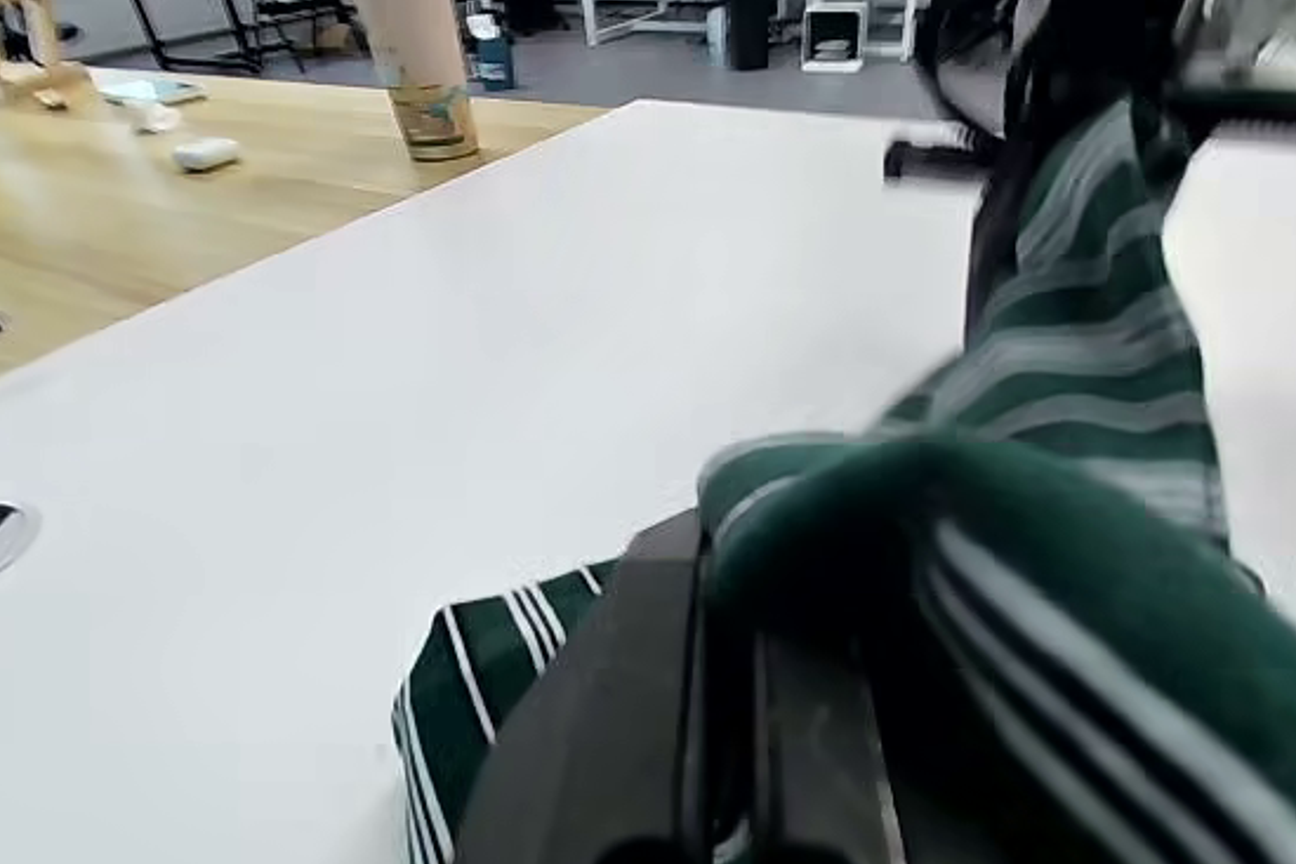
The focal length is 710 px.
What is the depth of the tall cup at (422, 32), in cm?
56.0
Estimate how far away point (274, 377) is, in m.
0.339
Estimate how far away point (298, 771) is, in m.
0.189
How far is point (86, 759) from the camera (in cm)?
19.2
